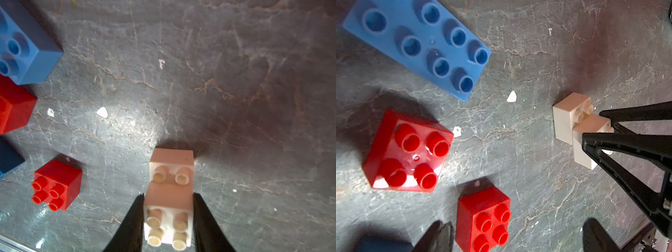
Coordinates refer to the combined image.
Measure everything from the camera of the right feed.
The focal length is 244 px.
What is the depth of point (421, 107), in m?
0.137
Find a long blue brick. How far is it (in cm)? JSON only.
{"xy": [417, 29], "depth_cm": 10.9}
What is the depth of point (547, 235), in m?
0.253
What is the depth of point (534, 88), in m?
0.196
